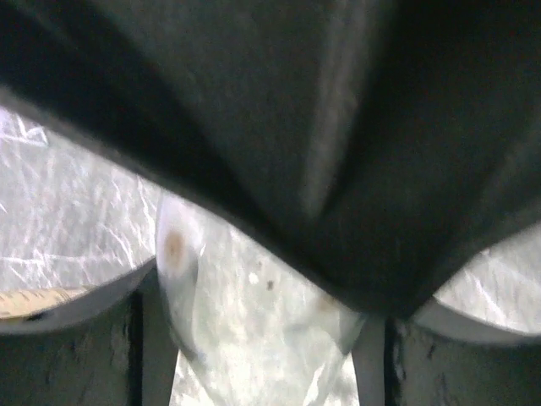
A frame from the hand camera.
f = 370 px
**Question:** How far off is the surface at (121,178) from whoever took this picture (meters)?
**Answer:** 0.389

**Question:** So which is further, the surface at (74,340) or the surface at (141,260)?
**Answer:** surface at (141,260)

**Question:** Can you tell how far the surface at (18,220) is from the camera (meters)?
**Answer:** 0.488

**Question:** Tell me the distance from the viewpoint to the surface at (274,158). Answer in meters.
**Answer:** 0.045

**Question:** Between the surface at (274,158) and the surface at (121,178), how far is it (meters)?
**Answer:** 0.379

